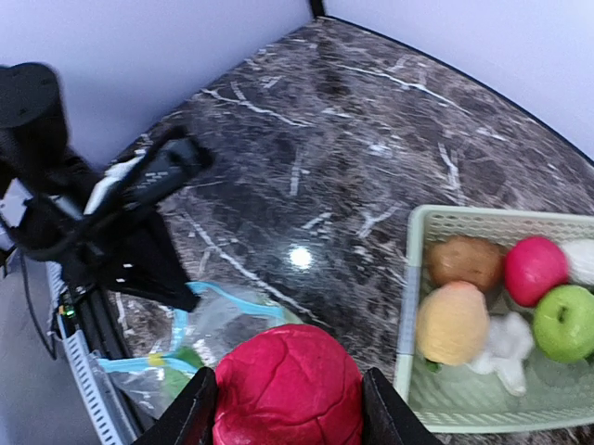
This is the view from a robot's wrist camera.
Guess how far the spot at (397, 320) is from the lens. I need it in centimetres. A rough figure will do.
In this image, the depth of the spot at (397, 320) is roughly 33 centimetres.
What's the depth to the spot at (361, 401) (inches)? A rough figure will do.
In camera coordinates, the spot at (361, 401) has a depth of 3 inches.
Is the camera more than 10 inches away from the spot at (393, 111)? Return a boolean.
True
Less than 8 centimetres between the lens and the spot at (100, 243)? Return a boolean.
False
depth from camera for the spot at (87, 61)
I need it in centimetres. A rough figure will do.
The range from the camera to the spot at (87, 61) is 47 centimetres.
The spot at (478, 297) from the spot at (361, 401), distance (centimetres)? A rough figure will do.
Straight-line distance, the spot at (478, 297) to the spot at (361, 401): 23 centimetres.
